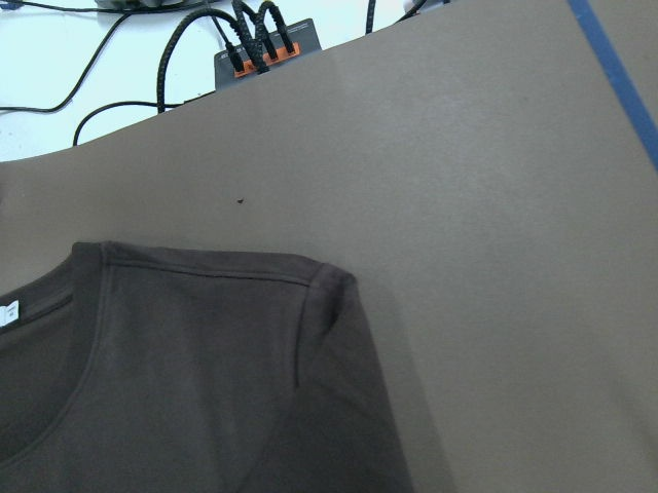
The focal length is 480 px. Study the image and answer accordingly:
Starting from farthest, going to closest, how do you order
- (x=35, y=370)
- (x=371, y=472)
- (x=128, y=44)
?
(x=128, y=44) > (x=35, y=370) > (x=371, y=472)

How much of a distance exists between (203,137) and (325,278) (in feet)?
0.406

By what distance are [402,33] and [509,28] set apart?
0.203 feet

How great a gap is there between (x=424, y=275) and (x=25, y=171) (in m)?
0.269

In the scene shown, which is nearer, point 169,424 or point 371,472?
point 371,472

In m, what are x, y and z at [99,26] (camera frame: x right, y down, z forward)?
(-0.238, -0.226, 0.489)

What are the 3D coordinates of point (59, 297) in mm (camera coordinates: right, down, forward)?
(-162, 31, 283)

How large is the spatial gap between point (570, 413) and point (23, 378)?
29.3 cm

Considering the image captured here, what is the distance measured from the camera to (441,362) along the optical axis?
232 millimetres

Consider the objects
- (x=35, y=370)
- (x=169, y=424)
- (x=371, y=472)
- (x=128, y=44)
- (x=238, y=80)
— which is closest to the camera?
(x=371, y=472)

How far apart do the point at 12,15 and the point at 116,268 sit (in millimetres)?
426

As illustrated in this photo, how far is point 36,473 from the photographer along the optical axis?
0.257m

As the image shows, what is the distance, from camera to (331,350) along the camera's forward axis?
0.242m

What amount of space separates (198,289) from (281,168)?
84 mm

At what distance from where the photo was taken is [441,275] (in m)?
0.244

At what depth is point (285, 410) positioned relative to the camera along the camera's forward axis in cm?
24.0

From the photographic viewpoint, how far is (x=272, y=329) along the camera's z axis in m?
0.253

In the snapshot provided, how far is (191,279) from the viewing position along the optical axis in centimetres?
27.1

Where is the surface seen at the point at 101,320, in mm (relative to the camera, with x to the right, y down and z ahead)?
(-132, 44, 273)

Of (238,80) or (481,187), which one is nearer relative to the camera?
(481,187)

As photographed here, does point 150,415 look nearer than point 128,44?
Yes

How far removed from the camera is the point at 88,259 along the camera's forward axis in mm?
281

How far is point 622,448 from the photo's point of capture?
206 millimetres
